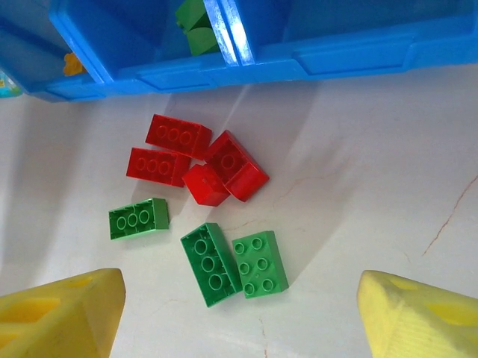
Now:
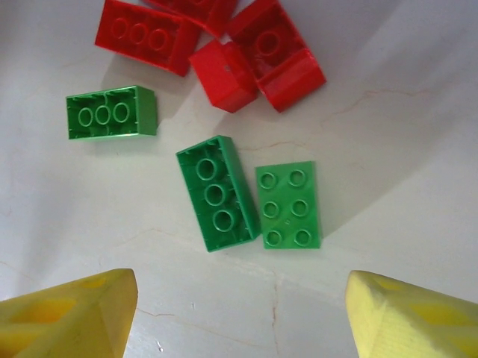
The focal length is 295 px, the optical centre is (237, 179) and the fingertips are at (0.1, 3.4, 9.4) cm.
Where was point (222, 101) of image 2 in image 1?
[204, 200]
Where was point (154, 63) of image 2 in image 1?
[162, 182]
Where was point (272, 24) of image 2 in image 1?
[229, 150]
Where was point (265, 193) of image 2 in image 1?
[239, 257]
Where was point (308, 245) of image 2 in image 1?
[272, 290]
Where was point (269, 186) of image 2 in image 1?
[241, 251]
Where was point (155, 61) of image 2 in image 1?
[163, 181]
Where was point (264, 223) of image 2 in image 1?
[242, 279]
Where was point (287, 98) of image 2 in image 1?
[247, 192]
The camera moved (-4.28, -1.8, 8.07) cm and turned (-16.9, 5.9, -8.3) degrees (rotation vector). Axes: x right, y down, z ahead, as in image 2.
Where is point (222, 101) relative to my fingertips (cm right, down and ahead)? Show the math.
In image 1: (204, 200)
Lens distortion: small
With the camera's turn undone = (204, 200) rotated by (16.9, -5.9, 8.3) degrees = (175, 104)
Shift in x = 175 - 222 = -47 px
Pixels from centre = 175 - 237 = -62 px
Depth = (focal length * move right - pixels from centre * move ahead) / shift = (295 * (-4.28) - (-62) * 8.07) / (-47) = (-1262.6 - (-500.34)) / (-47) = -762.26 / (-47) = 16.2 cm
Right of the camera = (x - centre x) * depth / focal length = (222 - 237) * 16.2 / 295 = -0.8 cm
Down from the camera = (y - centre y) * depth / focal length = (101 - 179) * 16.2 / 295 = -4.3 cm
From the fingertips = (right, down, depth) - fingertips = (-0.8, -4.3, 16.2) - (0.1, 3.4, 9.4) = (-0.9, -7.7, 6.8) cm
Would the fingertips close on that exact spot? no
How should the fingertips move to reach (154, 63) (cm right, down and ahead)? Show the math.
In image 1: (162, 182)
Lens distortion: small
With the camera's turn undone = (162, 182) rotated by (16.9, -5.9, 8.3) degrees = (131, 77)
Shift in x = 131 - 154 = -23 px
Pixels from centre = 131 - 237 = -106 px
Depth = (focal length * move right - pixels from centre * move ahead) / shift = (295 * (-4.28) - (-106) * 8.07) / (-23) = (-1262.6 - (-855.42)) / (-23) = -407.18 / (-23) = 17.7 cm
Right of the camera = (x - centre x) * depth / focal length = (154 - 237) * 17.7 / 295 = -5.0 cm
Down from the camera = (y - centre y) * depth / focal length = (63 - 179) * 17.7 / 295 = -7.0 cm
From the fingertips = (right, down, depth) - fingertips = (-5.0, -7.0, 17.7) - (0.1, 3.4, 9.4) = (-5.1, -10.4, 8.3) cm
Would the fingertips close on that exact spot? no
